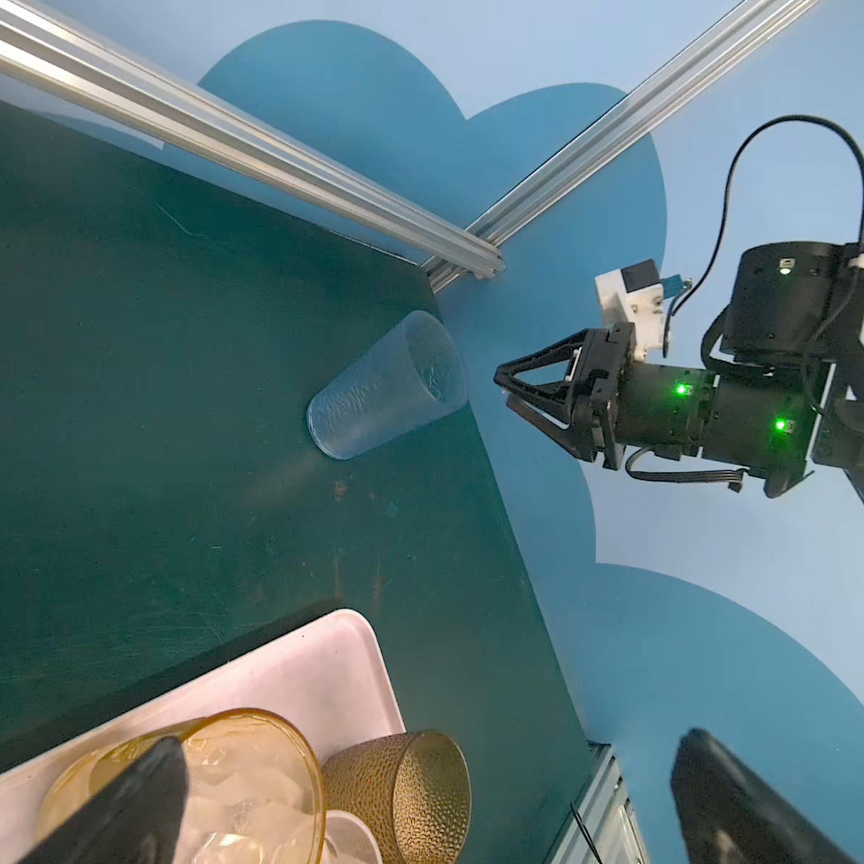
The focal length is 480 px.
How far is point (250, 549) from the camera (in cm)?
36.7
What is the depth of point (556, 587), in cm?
71.1
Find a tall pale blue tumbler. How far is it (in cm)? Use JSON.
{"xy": [399, 388], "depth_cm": 38.5}
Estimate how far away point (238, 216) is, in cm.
45.4
